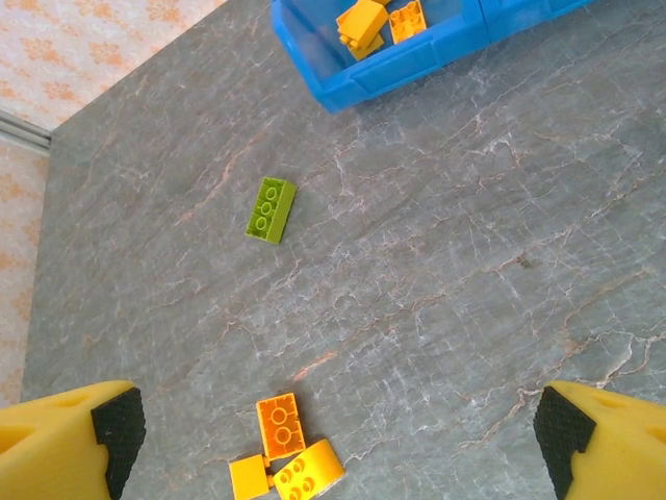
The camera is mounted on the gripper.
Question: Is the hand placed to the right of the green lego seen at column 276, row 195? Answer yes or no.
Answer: Yes.

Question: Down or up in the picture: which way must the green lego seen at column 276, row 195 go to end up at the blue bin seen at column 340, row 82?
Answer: Up.

